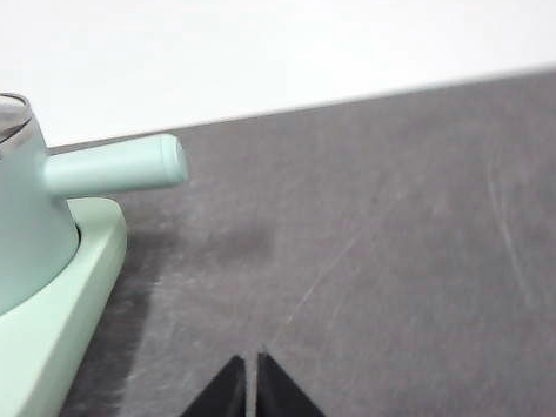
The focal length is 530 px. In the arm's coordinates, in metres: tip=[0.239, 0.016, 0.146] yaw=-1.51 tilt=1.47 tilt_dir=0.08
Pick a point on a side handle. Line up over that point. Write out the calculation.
Side handle: pixel (115, 165)
Where the gripper would land: below the image
Gap right in the image ≈ -0.077 m
Gap up in the image ≈ 0.196 m
Image right, in the arm's axes = (cos(yaw), sin(yaw)) = (cos(-1.51), sin(-1.51)) = (0.061, -0.998)
Image up, in the arm's axes = (-sin(yaw), cos(yaw)) = (0.998, 0.061)
Move = gap right × image right + gap up × image up = -0.077 × (0.061, -0.998) + 0.196 × (0.998, 0.061) = (0.191, 0.089) m
Target = tip + move = (0.239, 0.016) + (0.191, 0.089) = (0.430, 0.105) m
Distance to move = √(0.191² + 0.089²) = 0.211 m
Lined up already (within 0.02 m)? 0.211 ≥ 0.02, so no
